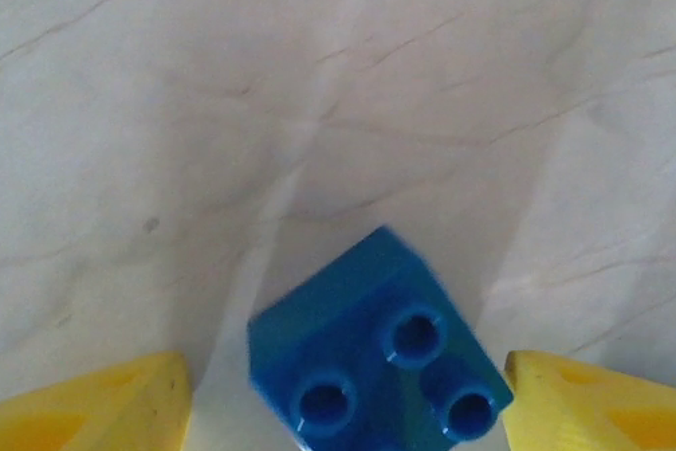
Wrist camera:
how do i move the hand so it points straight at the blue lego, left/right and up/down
The move is 0.3 cm to the right and 1.5 cm up.
